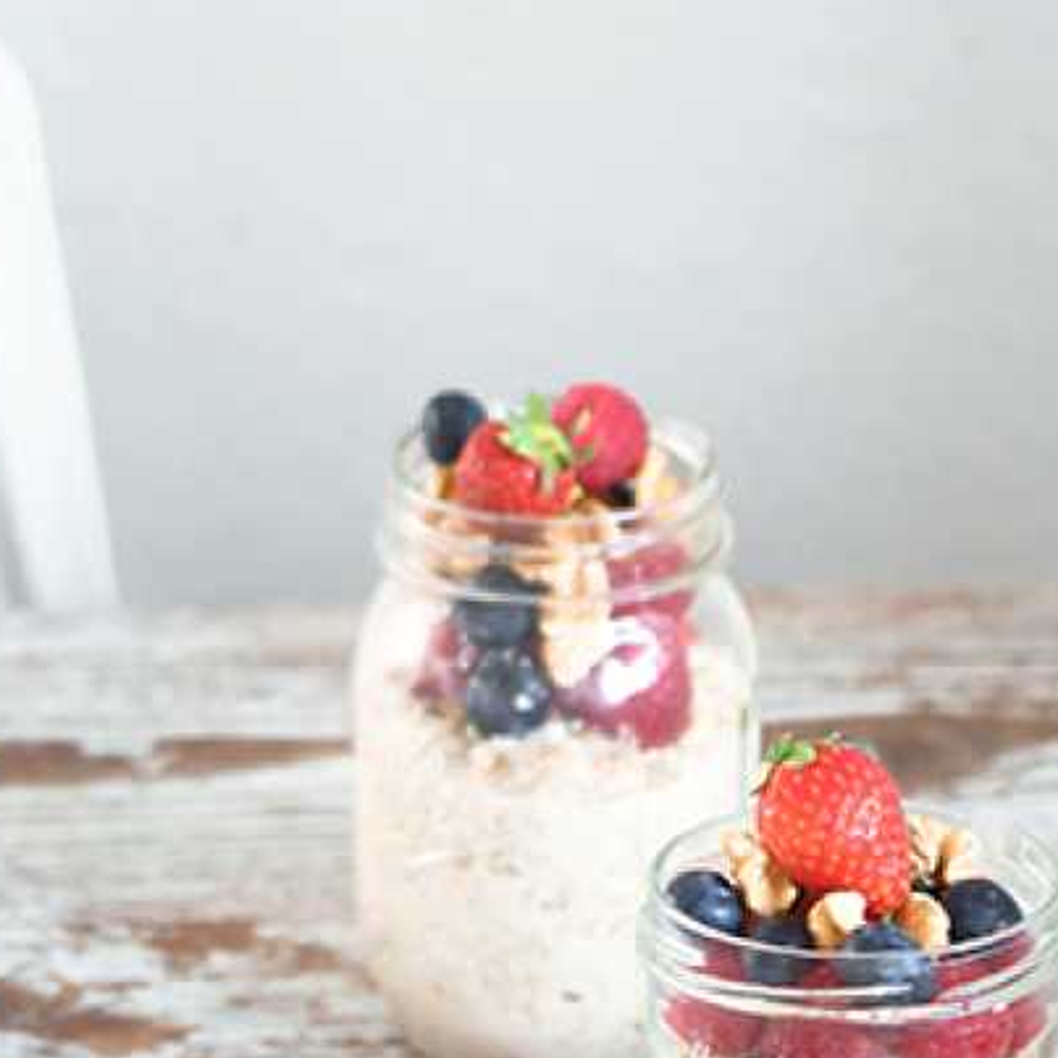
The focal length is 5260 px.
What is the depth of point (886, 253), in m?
1.47
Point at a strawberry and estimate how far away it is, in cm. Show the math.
Location: (836, 823)
Opposite edges: (775, 744), (901, 904)
Apparent size = sqrt((901 - 775)**2 + (904 - 744)**2) = 204 px
True size ~ 3.6 cm
Distance from the camera = focal length * true size / apparent size = 5260 * 3.6 / 204 = 92.8 cm
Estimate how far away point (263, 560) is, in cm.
152.3
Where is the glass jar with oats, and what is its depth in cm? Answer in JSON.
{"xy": [539, 725], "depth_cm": 106.2}
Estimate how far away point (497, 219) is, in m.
1.47
